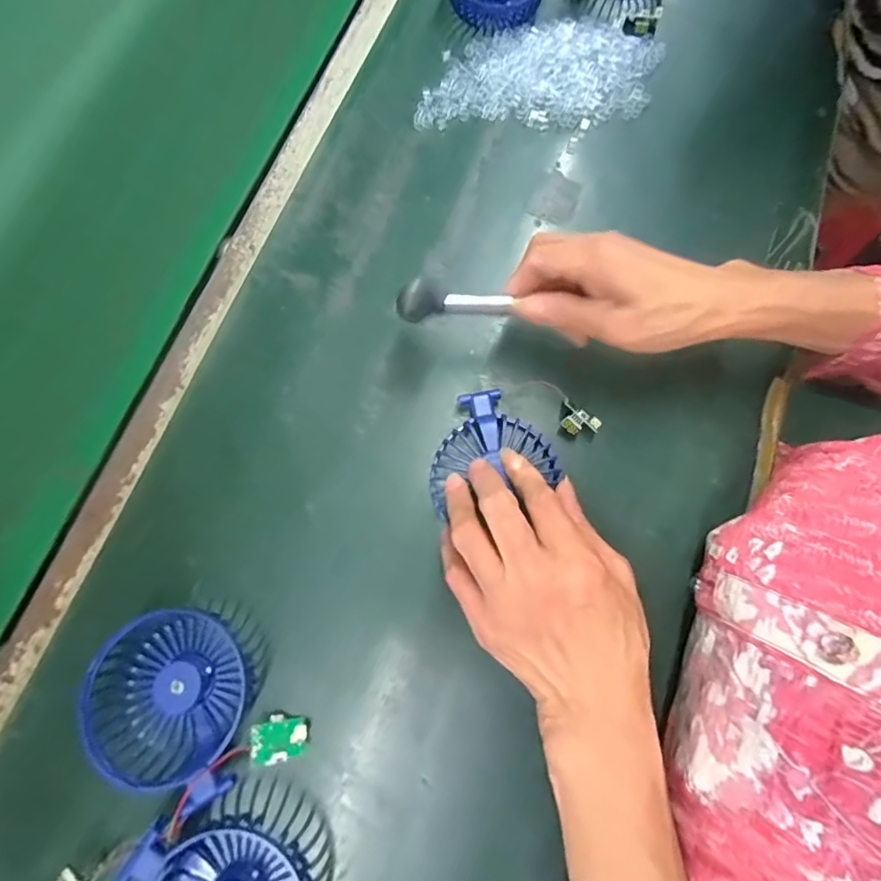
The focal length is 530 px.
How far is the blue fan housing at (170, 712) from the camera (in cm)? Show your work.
Endpoints: (77, 699), (256, 697)
Real size ≈ 10.5 cm
Apparent size = √((256 − 77)² + (699 − 697)²) = 179 px
Depth = focal length × real size / apparent size = 530 × 10.5 / 179 = 31.1 cm
